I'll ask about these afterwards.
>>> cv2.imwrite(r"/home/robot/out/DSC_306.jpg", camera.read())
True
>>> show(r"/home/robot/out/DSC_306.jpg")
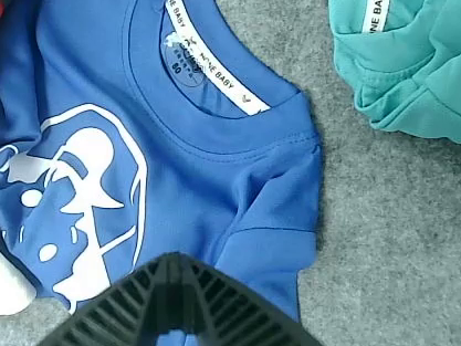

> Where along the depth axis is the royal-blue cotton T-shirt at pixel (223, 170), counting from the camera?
10.9 in
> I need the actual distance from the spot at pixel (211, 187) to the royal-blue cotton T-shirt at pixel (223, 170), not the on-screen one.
0.5 in
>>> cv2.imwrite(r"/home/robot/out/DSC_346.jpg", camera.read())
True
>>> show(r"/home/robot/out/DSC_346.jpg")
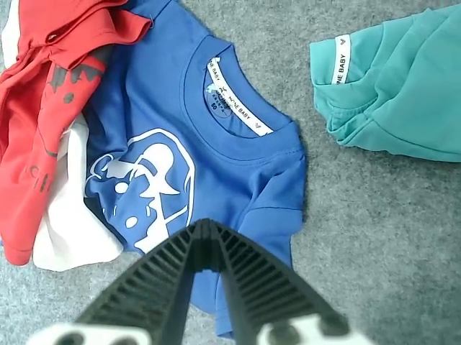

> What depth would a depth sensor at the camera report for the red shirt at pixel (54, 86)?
11.4 in
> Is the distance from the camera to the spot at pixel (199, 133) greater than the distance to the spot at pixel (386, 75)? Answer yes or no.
yes
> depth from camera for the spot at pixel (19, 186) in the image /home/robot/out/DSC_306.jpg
11.2 in
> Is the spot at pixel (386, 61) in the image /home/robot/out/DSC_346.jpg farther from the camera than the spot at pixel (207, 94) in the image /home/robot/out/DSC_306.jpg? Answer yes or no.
no
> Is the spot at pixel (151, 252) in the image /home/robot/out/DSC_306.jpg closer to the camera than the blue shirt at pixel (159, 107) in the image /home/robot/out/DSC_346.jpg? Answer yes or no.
yes
